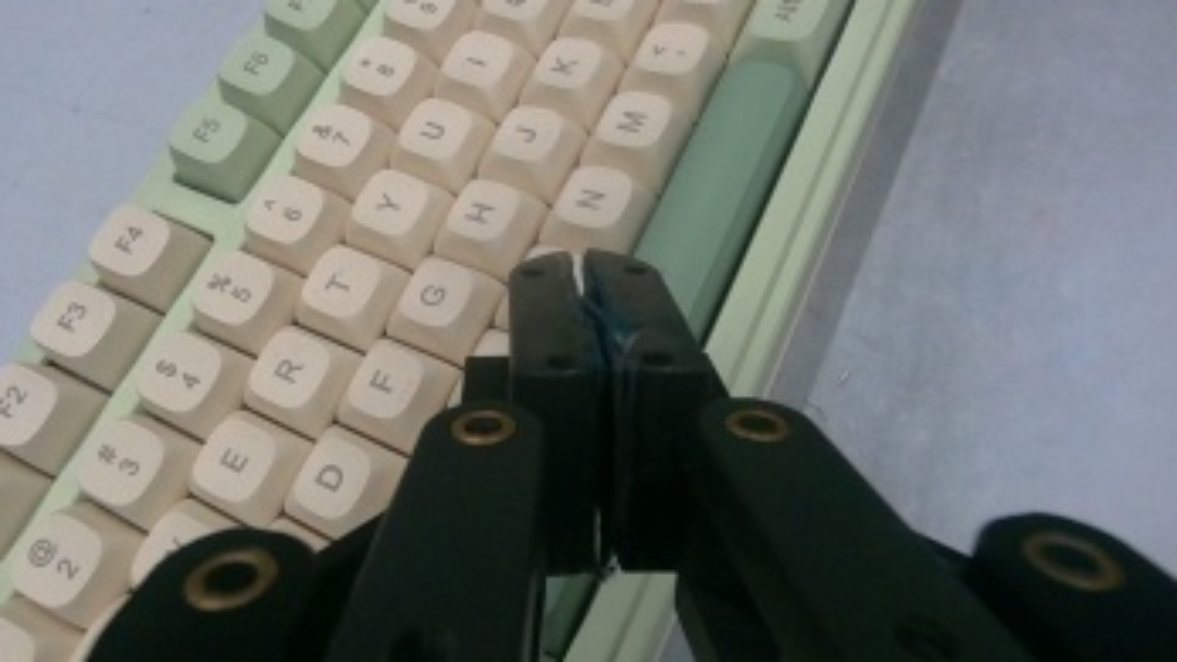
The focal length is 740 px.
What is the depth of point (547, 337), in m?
0.09
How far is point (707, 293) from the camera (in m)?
0.13
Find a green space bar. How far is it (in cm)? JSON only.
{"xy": [717, 195], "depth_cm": 13.4}
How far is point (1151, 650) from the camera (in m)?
0.05
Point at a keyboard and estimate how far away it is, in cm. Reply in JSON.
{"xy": [473, 113], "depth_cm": 15.1}
